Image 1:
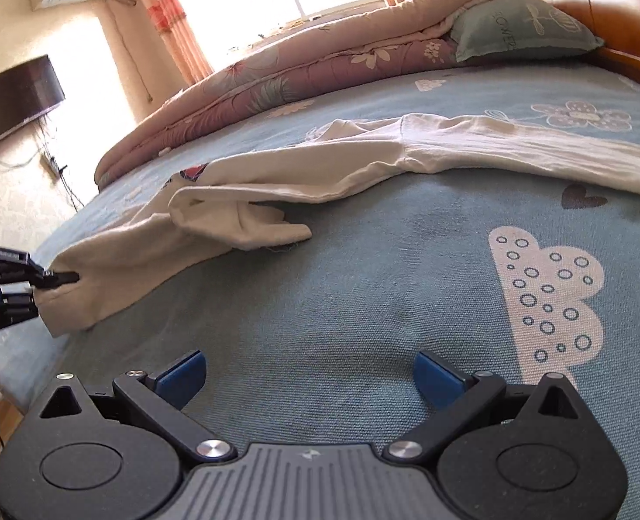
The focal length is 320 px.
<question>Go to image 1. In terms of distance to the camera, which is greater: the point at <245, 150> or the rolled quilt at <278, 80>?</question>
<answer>The rolled quilt at <278, 80>.</answer>
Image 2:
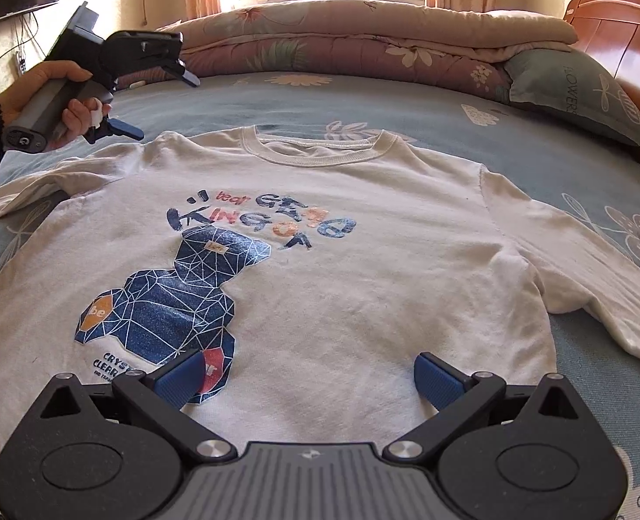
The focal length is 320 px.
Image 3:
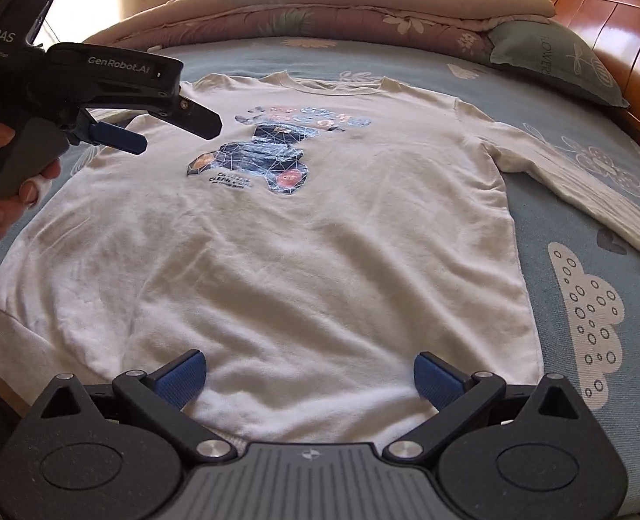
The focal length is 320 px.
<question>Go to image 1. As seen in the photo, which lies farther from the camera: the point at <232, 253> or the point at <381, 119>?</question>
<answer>The point at <381, 119>.</answer>
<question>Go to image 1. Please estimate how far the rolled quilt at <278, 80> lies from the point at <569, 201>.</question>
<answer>97.1 centimetres.</answer>
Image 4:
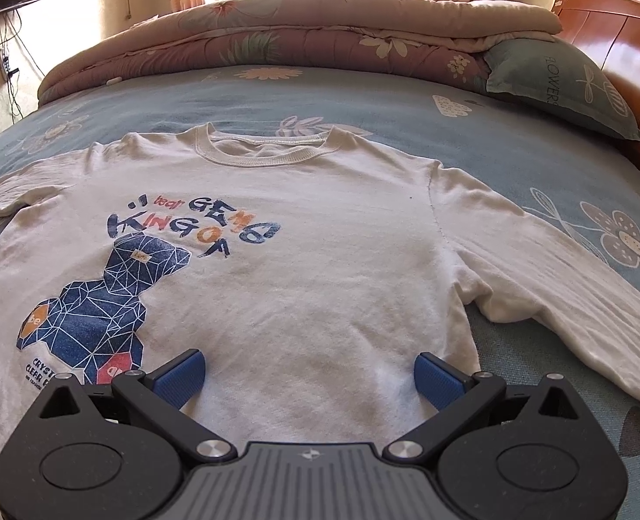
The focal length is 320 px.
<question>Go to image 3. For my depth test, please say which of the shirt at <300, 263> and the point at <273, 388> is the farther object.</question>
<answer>The shirt at <300, 263>.</answer>
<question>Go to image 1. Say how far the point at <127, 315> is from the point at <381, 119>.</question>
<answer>44.1 centimetres.</answer>
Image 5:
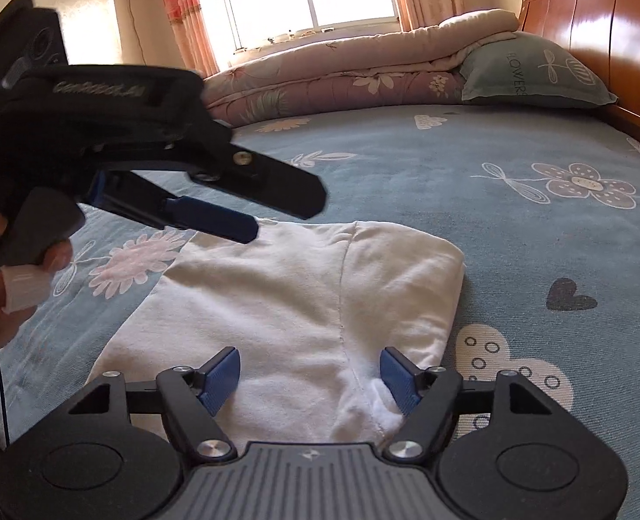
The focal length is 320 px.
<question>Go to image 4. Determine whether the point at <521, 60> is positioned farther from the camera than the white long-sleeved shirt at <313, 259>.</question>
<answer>Yes.</answer>
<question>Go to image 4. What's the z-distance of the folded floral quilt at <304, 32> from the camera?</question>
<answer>69.2 centimetres.</answer>
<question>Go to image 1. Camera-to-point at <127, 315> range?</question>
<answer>27.1 centimetres.</answer>
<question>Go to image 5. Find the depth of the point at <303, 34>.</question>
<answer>217.4 centimetres.</answer>
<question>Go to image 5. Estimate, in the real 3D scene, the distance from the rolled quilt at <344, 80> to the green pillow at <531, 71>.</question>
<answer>53.6 centimetres.</answer>
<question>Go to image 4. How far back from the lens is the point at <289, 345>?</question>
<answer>15.0 centimetres.</answer>
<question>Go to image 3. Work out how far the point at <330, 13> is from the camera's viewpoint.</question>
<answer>76.4 centimetres.</answer>
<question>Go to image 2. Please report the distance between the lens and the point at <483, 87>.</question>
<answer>65.2 centimetres.</answer>
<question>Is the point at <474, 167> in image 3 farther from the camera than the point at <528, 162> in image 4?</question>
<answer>No.</answer>
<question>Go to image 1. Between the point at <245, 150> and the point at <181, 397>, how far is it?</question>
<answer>58.6 centimetres.</answer>
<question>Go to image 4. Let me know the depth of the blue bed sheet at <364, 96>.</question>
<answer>48.6 centimetres.</answer>
